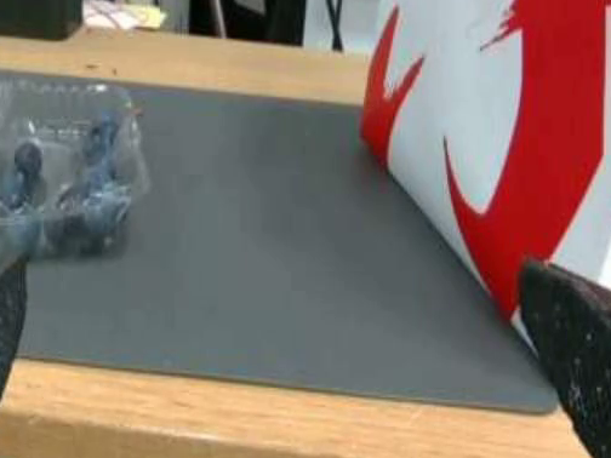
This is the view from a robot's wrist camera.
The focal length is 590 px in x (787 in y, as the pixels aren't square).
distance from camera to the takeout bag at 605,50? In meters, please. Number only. 0.270
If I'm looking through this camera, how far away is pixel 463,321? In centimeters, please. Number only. 33.9
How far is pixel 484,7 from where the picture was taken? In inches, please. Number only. 13.5
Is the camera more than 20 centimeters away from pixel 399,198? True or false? True
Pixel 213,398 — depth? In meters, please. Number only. 0.257
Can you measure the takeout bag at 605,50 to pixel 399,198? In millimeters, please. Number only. 209
